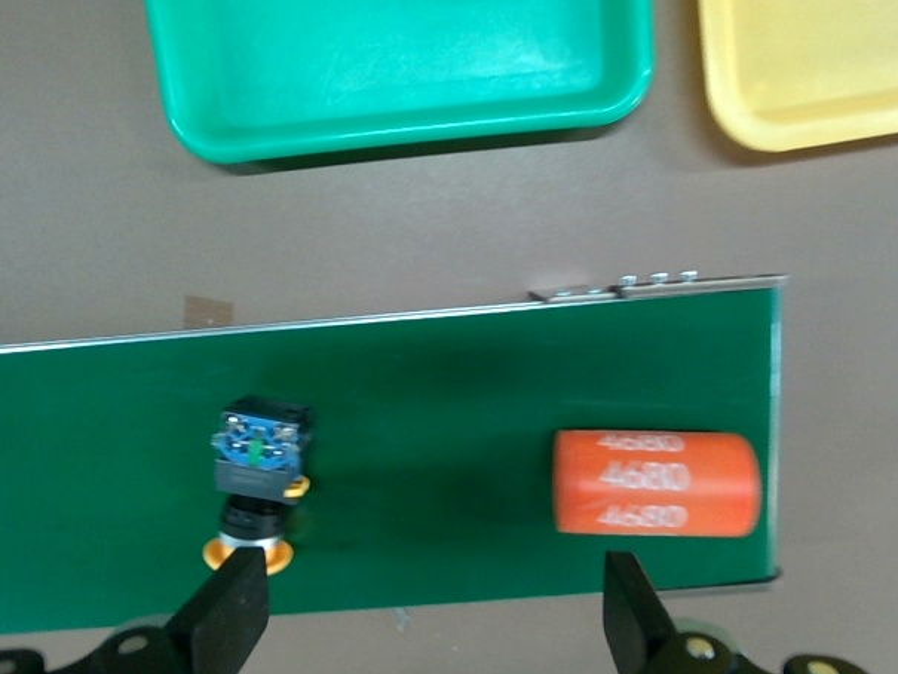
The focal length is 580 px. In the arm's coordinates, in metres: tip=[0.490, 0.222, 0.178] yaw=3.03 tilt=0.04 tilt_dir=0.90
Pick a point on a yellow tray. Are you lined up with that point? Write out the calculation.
Yellow tray: pixel (803, 72)
Spot straight below the gripper: (459, 442)
Error right in the image ≈ 0.187 m
Error up in the image ≈ 0.189 m
Image right, in the arm's axes = (cos(yaw), sin(yaw)) = (cos(3.03), sin(3.03)) = (-0.994, 0.111)
Image up, in the arm's axes = (-sin(yaw), cos(yaw)) = (-0.111, -0.994)
Move = error right × image right + error up × image up = 0.187 × (-0.994, 0.111) + 0.189 × (-0.111, -0.994) = (-0.207, -0.167) m
Target = tip + move = (0.490, 0.222) + (-0.207, -0.167) = (0.283, 0.055) m
Distance to move = √((-0.207)² + (-0.167)²) = 0.266 m
Lined up (within 0.02 m)? 0.266 ≥ 0.02, so no
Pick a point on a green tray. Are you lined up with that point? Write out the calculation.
Green tray: pixel (278, 76)
Spot straight below the gripper: (459, 442)
Error right in the image ≈ -0.100 m
Error up in the image ≈ 0.191 m
Image right, in the arm's axes = (cos(yaw), sin(yaw)) = (cos(3.03), sin(3.03)) = (-0.994, 0.111)
Image up, in the arm's axes = (-sin(yaw), cos(yaw)) = (-0.111, -0.994)
Move = error right × image right + error up × image up = -0.100 × (-0.994, 0.111) + 0.191 × (-0.111, -0.994) = (0.078, -0.201) m
Target = tip + move = (0.490, 0.222) + (0.078, -0.201) = (0.568, 0.021) m
Distance to move = √(0.078² + (-0.201)²) = 0.216 m
Lined up (within 0.02 m)? 0.216 ≥ 0.02, so no
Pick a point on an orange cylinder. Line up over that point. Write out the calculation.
Orange cylinder: pixel (621, 481)
Spot straight below the gripper: (459, 442)
Error right in the image ≈ 0.074 m
Error up in the image ≈ -0.012 m
Image right, in the arm's axes = (cos(yaw), sin(yaw)) = (cos(3.03), sin(3.03)) = (-0.994, 0.111)
Image up, in the arm's axes = (-sin(yaw), cos(yaw)) = (-0.111, -0.994)
Move = error right × image right + error up × image up = 0.074 × (-0.994, 0.111) + (-0.012) × (-0.111, -0.994) = (-0.072, 0.020) m
Target = tip + move = (0.490, 0.222) + (-0.072, 0.020) = (0.418, 0.242) m
Distance to move = √((-0.072)² + 0.020²) = 0.075 m
Lined up already (within 0.02 m)? 0.075 ≥ 0.02, so no
